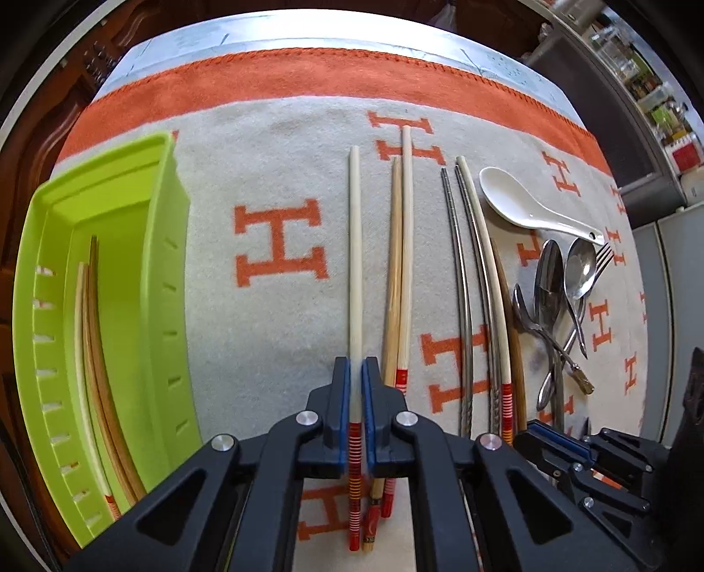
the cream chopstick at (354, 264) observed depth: 134 mm
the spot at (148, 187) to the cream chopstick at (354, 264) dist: 122 mm
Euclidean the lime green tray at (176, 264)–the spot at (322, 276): 73 mm
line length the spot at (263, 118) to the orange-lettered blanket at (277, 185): 56 mm
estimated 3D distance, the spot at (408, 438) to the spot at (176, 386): 96 mm
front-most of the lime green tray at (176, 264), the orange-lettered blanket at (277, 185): the lime green tray
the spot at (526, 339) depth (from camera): 149 mm
